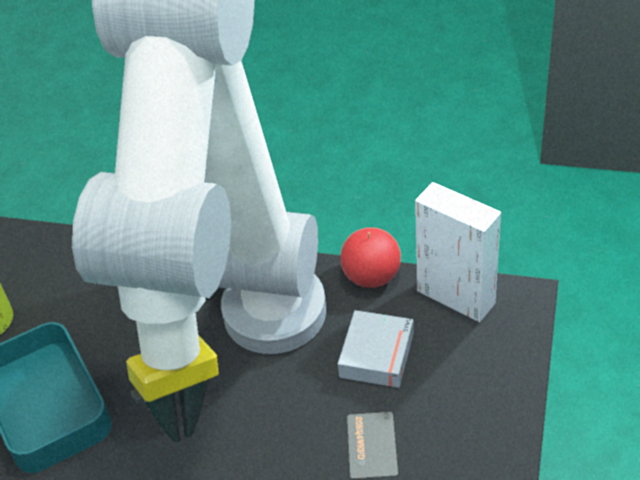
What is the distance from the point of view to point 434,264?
1301 mm

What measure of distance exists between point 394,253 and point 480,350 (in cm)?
16.6

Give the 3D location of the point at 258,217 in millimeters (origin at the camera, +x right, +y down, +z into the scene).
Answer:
(-68, -25, 1138)

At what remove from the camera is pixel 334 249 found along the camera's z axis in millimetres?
2333

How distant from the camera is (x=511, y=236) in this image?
2316 mm

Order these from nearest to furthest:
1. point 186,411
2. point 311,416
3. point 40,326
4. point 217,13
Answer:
point 217,13 → point 186,411 → point 311,416 → point 40,326

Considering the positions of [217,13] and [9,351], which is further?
[9,351]

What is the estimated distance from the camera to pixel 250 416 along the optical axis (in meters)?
1.249

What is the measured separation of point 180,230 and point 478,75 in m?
1.974

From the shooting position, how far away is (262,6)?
303.2 cm

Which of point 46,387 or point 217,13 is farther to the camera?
point 46,387

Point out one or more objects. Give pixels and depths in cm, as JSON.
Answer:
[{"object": "card", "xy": [372, 445], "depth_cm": 120.6}, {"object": "box", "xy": [376, 348], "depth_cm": 126.8}]

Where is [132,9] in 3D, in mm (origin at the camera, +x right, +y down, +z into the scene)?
(-156, -191, 861)

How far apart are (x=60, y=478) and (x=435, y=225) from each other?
1.751ft

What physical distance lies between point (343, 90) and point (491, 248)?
154.6 centimetres

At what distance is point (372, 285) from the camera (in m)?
1.346

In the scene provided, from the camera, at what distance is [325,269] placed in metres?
1.404

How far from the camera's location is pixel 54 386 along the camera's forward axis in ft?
4.268
